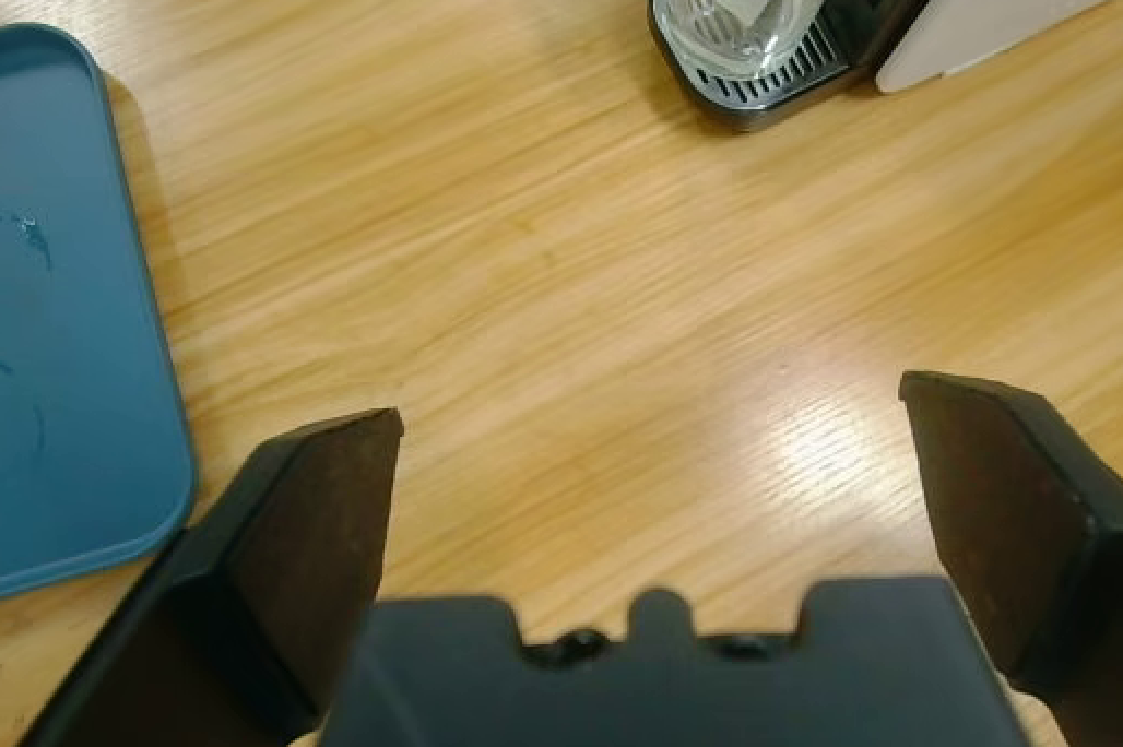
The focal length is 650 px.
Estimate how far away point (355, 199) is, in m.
0.292
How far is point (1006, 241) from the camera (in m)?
0.334
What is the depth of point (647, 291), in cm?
30.7
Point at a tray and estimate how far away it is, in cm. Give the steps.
Position in the image: (27, 309)
Edge pixels: (63, 33), (63, 579)
Apparent size = 579 - 33 = 546 px
Physical size ≈ 23.2 cm
Distance from the camera = focal length × physical size / apparent size = 650 × 23.2 / 546 = 27.6 cm
